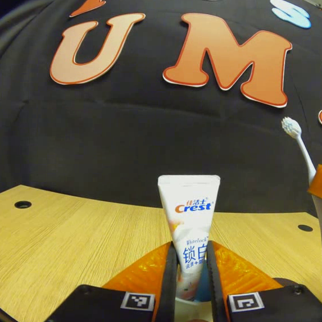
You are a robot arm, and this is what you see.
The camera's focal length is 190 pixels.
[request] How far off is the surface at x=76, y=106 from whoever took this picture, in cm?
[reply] 47.1
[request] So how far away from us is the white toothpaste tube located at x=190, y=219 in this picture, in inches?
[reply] 4.4
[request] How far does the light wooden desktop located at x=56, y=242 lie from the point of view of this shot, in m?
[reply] 0.291
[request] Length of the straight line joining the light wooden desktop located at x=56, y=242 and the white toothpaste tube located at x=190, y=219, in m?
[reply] 0.328
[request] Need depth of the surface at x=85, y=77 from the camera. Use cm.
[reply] 45.1
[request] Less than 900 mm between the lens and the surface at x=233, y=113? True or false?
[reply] True.
